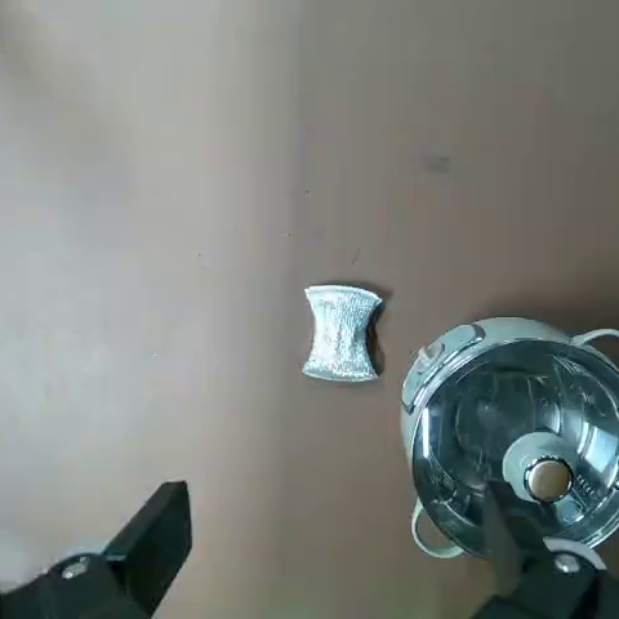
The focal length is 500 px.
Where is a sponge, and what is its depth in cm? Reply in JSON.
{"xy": [342, 335], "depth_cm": 62.1}
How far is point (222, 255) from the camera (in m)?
0.623
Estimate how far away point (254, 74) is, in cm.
59.6
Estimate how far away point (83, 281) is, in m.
0.632
